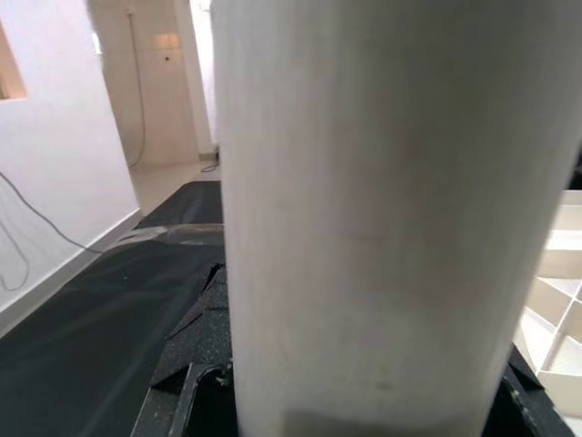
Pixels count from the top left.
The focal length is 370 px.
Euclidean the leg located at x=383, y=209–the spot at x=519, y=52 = 2.3 cm
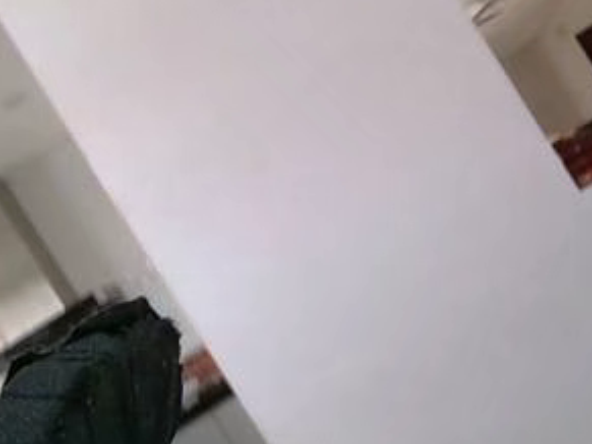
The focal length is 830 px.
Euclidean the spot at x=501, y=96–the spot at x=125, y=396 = 108.7 cm
